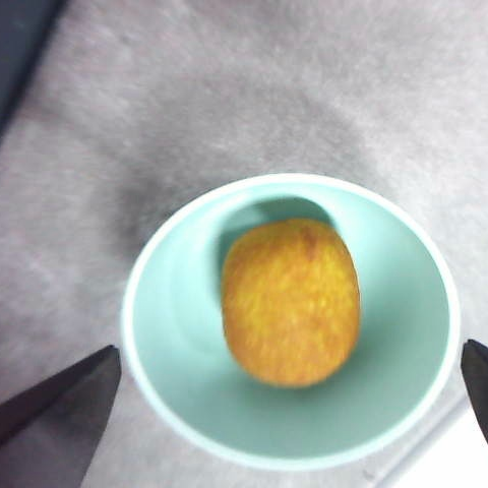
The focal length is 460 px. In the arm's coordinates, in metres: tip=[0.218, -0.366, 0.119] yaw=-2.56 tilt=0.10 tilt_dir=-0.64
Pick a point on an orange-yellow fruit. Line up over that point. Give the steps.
Orange-yellow fruit: pixel (291, 301)
Going straight down, the gripper lands at: (300, 284)
Gap right in the image ~ -0.004 m
Gap up in the image ~ -0.007 m
Image right, in the arm's axes = (cos(yaw), sin(yaw)) = (cos(-2.56), sin(-2.56)) = (-0.836, -0.549)
Image up, in the arm's axes = (-sin(yaw), cos(yaw)) = (0.549, -0.836)
Move = gap right * image right + gap up * image up = -0.004 * (-0.836, -0.549) + (-0.007) * (0.549, -0.836) = (0.000, 0.008) m
Goal = tip + move = (0.218, -0.366) + (0.000, 0.008) = (0.218, -0.358) m
Distance to move = sqrt(0.000**2 + 0.008**2) = 0.008 m
Lined up before moving (within 0.02 m)? 0.008 < 0.02, so yes
